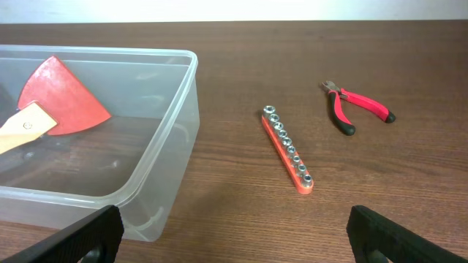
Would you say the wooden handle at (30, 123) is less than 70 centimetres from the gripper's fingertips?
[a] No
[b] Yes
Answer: [b] Yes
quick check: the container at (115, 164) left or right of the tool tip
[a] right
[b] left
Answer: [b] left
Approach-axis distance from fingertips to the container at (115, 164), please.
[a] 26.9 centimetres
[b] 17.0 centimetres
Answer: [b] 17.0 centimetres
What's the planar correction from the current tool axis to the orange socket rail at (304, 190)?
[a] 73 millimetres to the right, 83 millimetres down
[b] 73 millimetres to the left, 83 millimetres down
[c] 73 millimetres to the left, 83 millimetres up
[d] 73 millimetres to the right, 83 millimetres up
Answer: [a] 73 millimetres to the right, 83 millimetres down
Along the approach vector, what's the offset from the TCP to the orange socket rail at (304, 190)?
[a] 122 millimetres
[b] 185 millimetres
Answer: [a] 122 millimetres
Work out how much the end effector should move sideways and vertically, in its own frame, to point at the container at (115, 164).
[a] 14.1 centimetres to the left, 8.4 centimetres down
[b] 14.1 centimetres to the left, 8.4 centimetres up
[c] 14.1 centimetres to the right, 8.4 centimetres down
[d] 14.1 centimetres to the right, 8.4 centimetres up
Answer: [a] 14.1 centimetres to the left, 8.4 centimetres down
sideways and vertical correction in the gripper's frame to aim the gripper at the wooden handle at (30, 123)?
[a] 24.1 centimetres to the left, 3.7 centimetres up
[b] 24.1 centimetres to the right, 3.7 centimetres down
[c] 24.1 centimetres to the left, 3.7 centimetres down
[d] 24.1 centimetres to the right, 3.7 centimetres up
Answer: [c] 24.1 centimetres to the left, 3.7 centimetres down
